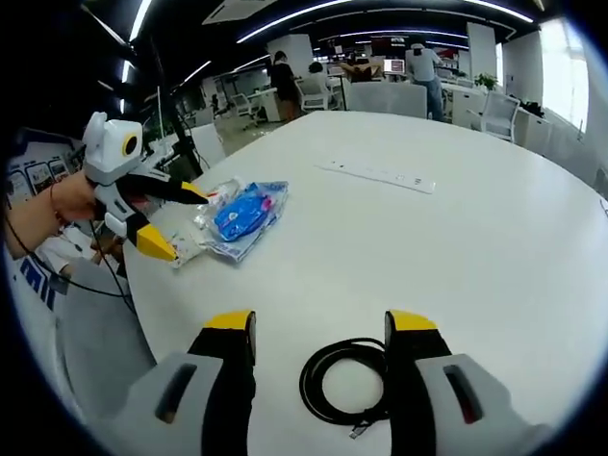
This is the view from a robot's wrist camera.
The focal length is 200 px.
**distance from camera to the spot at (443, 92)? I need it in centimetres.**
185.3cm

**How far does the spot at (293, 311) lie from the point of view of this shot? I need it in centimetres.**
25.8cm

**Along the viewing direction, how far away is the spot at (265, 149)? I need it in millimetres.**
720mm

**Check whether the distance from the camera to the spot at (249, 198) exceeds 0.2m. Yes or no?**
yes

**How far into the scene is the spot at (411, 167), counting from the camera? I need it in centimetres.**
44.2cm

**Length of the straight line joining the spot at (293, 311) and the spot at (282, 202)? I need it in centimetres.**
23.7cm

